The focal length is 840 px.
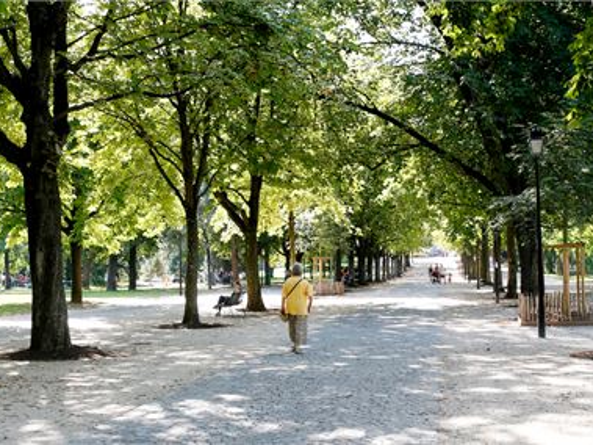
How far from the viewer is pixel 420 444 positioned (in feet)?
25.9

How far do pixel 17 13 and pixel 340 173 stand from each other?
17561 mm

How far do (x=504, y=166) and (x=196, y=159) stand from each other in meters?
10.8

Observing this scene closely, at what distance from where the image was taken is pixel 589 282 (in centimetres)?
6535

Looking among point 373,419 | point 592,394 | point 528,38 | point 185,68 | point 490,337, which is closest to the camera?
point 373,419

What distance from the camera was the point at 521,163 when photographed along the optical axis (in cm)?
2723

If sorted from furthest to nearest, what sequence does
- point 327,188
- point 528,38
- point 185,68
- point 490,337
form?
point 327,188, point 528,38, point 490,337, point 185,68

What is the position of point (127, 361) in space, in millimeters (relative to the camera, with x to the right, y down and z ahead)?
(-3122, 2563, 15422)

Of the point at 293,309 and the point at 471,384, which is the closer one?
the point at 471,384

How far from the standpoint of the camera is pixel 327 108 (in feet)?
89.4

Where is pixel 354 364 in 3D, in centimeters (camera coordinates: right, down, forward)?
(97, 238, 1432)

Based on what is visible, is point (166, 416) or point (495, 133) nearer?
point (166, 416)

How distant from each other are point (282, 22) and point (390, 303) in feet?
77.9

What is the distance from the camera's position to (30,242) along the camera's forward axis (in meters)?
16.1

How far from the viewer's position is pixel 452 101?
3089 cm

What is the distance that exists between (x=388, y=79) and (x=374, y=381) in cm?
2088

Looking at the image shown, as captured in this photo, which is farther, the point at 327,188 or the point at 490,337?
the point at 327,188

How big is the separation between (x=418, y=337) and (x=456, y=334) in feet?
4.41

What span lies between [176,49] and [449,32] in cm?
765

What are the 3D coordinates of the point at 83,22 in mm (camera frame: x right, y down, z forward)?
(-5337, -5015, 20853)

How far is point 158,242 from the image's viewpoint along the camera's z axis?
234 feet

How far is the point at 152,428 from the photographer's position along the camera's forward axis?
863 cm

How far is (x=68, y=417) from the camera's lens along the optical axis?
370 inches
